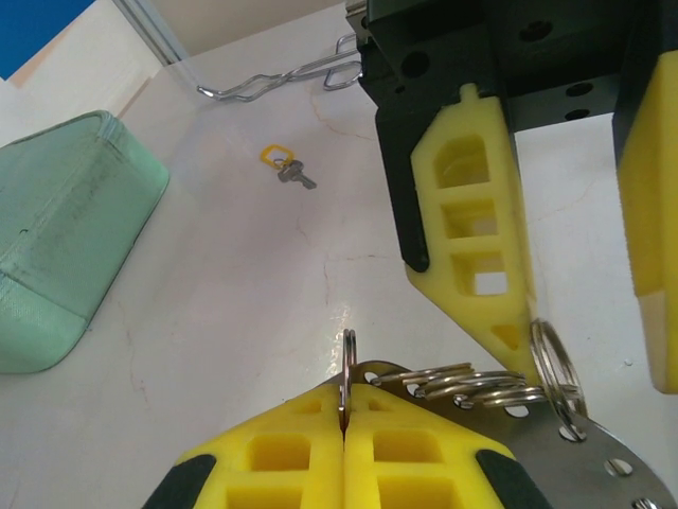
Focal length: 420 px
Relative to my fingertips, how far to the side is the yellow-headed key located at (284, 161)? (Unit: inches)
left: 2.2 inches
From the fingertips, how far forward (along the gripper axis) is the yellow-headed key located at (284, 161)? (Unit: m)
0.327 metres
